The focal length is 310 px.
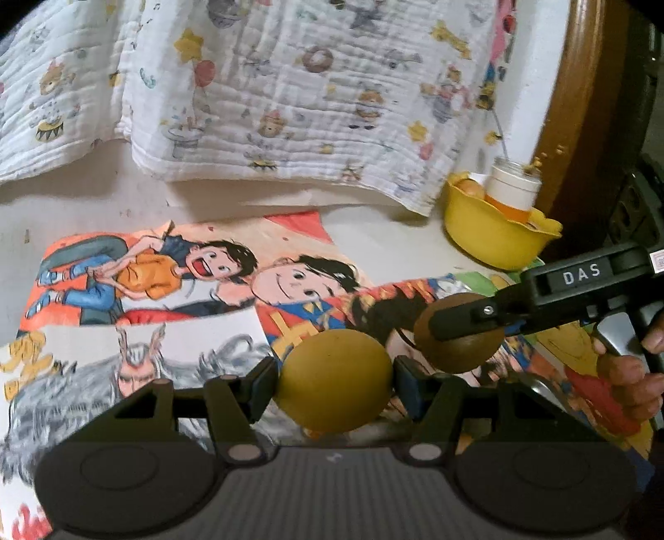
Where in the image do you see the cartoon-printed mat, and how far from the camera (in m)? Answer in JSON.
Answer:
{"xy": [158, 299], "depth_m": 0.252}

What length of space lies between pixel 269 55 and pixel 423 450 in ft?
1.098

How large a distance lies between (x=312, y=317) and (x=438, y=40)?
37.9 cm

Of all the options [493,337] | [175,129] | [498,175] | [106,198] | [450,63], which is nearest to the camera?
[493,337]

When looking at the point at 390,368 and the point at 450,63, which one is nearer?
the point at 390,368

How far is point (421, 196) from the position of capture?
41.8cm

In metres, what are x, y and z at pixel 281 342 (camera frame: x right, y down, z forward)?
(-0.045, 0.044, 0.248)

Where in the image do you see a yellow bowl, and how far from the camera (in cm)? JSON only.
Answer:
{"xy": [494, 233], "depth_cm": 38.9}

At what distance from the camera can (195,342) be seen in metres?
0.227

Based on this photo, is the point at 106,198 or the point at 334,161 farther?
the point at 334,161

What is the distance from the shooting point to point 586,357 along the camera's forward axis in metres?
0.312

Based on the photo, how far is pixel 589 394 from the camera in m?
0.246

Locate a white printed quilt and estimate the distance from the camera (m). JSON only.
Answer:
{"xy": [270, 92], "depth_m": 0.265}

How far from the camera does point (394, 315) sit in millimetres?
303

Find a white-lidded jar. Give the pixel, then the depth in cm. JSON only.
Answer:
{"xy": [515, 183], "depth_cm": 37.1}

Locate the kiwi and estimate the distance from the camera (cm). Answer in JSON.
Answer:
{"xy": [457, 347], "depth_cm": 18.5}

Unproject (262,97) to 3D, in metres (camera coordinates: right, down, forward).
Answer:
(-0.075, -0.195, 0.264)

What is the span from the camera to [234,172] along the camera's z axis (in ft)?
0.932

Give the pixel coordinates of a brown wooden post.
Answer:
[581, 104]

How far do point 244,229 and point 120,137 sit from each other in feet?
0.639

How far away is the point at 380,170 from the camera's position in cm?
38.7

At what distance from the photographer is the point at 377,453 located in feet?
0.195

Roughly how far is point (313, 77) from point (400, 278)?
258 millimetres
